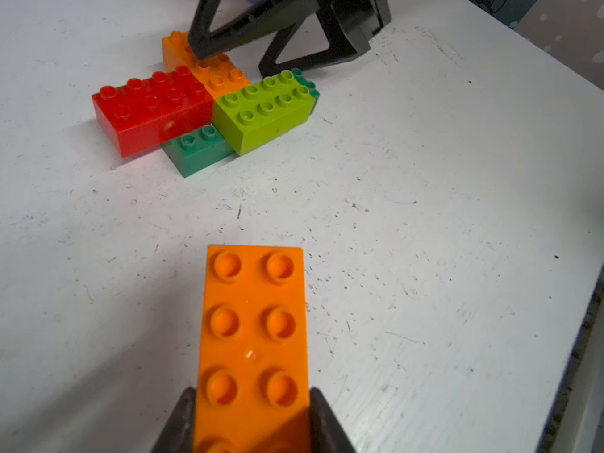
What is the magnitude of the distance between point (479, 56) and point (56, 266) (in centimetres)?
48.8

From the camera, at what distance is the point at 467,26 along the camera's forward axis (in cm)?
44.8

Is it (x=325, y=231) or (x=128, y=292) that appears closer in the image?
(x=128, y=292)

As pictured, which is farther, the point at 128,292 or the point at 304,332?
the point at 128,292

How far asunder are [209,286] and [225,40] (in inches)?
5.67

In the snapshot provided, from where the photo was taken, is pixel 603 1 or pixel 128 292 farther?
pixel 603 1

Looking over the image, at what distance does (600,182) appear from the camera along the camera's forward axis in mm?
351

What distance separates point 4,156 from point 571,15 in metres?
0.687

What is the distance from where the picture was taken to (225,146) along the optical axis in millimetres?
203

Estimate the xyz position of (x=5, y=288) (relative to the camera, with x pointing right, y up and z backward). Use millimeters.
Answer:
(-151, -30, -129)

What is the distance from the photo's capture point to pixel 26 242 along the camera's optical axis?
142 millimetres

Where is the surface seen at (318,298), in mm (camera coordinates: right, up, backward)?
(8, -41, -188)

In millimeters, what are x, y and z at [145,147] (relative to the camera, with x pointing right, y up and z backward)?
(-99, 47, -178)

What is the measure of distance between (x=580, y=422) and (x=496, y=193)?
0.522 ft

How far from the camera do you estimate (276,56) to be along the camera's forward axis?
10.27 inches

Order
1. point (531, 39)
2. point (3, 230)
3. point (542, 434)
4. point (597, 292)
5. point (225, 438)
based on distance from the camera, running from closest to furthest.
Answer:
point (225, 438), point (3, 230), point (542, 434), point (597, 292), point (531, 39)

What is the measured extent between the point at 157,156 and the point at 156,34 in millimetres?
135

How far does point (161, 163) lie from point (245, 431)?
0.170 metres

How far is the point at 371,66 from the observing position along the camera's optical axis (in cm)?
33.2

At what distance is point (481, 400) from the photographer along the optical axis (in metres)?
0.194

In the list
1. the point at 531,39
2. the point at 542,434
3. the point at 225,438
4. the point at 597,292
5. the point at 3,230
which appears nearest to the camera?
the point at 225,438

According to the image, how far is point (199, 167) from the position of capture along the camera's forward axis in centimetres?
19.9

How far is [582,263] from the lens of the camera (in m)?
0.282
